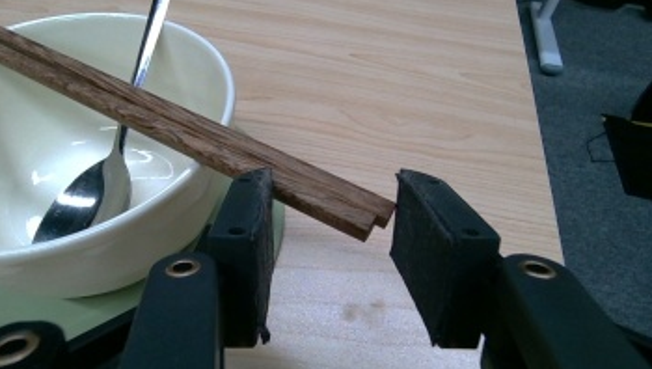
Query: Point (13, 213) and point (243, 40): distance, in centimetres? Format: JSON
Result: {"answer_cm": 18.6}
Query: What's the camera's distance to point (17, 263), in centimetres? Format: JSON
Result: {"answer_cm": 9.5}
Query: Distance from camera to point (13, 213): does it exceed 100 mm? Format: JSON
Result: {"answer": true}
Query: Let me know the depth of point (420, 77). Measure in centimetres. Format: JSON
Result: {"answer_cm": 27.2}
